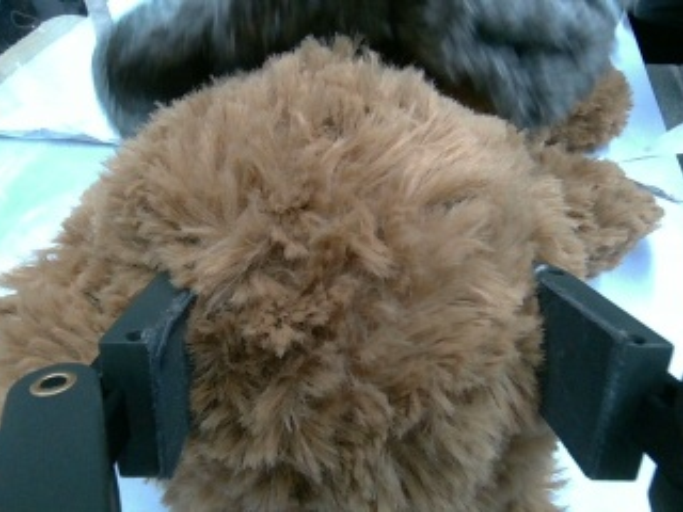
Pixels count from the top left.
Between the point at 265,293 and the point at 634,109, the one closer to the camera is the point at 265,293.
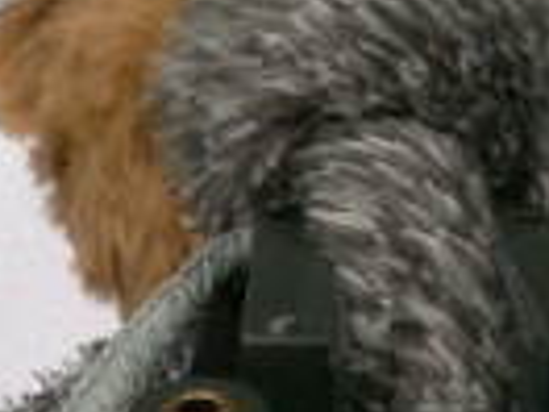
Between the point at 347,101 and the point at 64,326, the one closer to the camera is the point at 347,101.
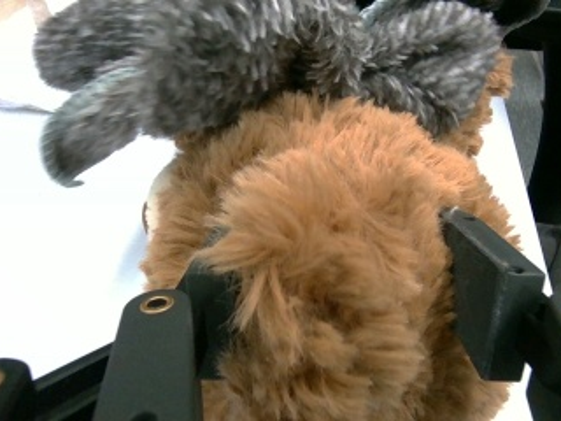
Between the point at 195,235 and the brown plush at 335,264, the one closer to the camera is the brown plush at 335,264.
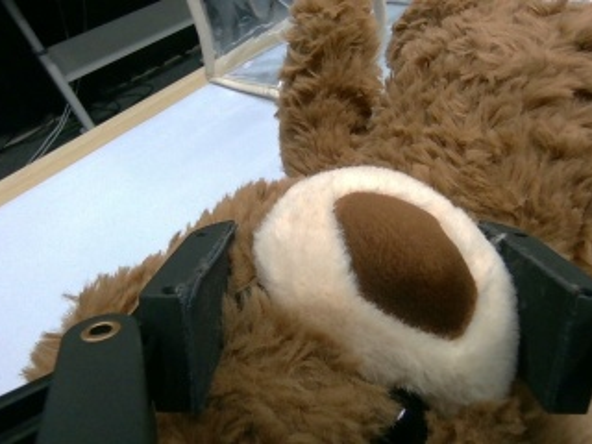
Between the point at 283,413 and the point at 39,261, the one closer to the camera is the point at 283,413.
